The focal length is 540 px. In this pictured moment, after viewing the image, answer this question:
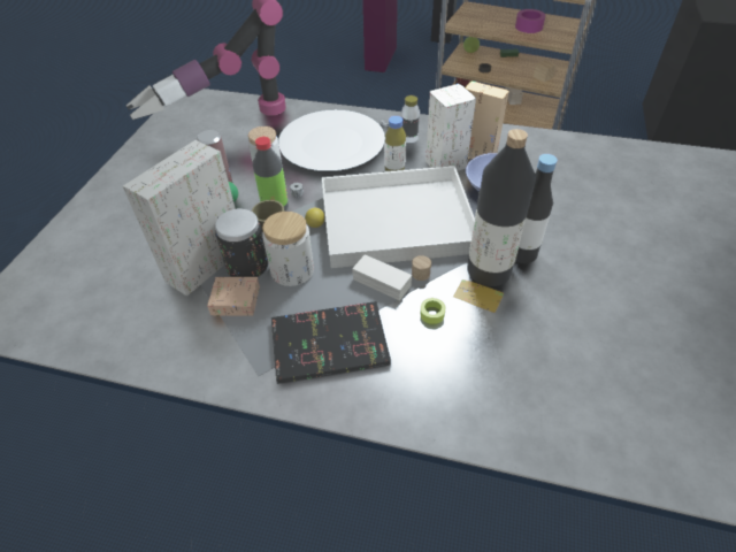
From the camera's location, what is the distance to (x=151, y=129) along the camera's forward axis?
4.767ft

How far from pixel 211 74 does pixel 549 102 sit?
1.649 m

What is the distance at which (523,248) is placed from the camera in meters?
1.066

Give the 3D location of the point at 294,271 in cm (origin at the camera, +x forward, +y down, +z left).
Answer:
(103.0, -0.8, 13.8)

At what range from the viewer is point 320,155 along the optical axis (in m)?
1.350

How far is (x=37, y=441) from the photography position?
70.82 inches

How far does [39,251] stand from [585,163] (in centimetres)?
124.7

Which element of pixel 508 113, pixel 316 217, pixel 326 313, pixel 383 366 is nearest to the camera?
pixel 383 366

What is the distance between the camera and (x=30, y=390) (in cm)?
192.9

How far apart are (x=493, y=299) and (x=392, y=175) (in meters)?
0.392

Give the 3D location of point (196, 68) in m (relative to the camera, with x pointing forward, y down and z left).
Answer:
(1.337, -0.510, 0.422)

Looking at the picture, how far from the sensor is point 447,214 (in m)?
1.192

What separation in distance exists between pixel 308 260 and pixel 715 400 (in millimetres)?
731

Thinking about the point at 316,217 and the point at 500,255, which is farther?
the point at 316,217

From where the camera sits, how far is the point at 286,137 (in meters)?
1.389

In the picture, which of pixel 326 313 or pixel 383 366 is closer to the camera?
pixel 383 366

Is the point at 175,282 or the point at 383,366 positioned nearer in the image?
the point at 383,366

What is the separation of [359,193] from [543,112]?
59.05 inches

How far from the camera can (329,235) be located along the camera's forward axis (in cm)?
115.6

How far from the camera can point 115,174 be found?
1323mm

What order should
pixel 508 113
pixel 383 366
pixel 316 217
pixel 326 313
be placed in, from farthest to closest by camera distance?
pixel 508 113 → pixel 316 217 → pixel 326 313 → pixel 383 366

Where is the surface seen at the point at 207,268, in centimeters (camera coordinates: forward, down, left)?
(106.7, -1.5, 31.4)

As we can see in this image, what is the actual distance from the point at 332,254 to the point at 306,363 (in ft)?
0.786
